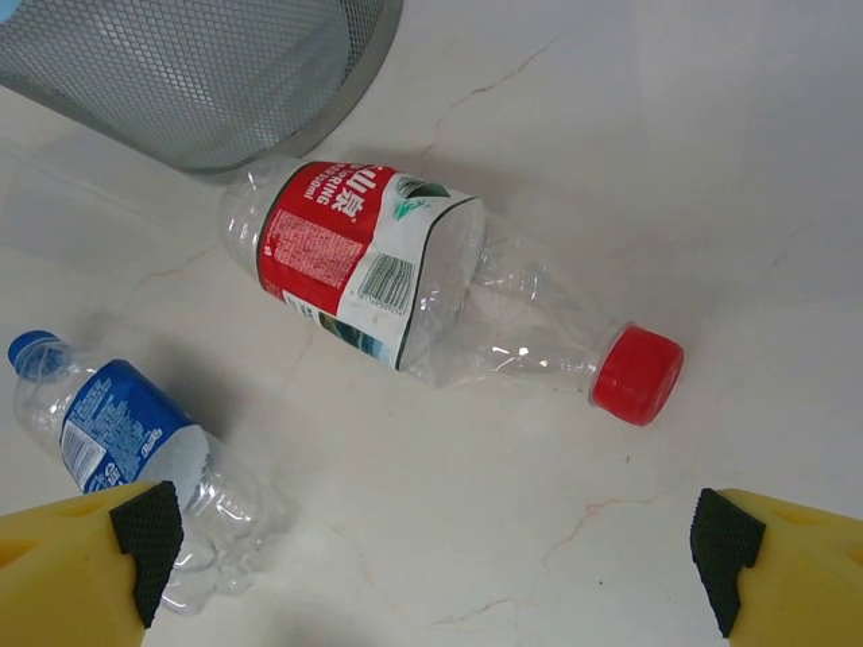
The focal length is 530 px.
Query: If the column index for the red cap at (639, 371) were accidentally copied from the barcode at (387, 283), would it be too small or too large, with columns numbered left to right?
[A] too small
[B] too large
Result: [A] too small
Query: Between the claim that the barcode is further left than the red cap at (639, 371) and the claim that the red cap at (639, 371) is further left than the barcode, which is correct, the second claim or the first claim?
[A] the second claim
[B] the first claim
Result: [B] the first claim
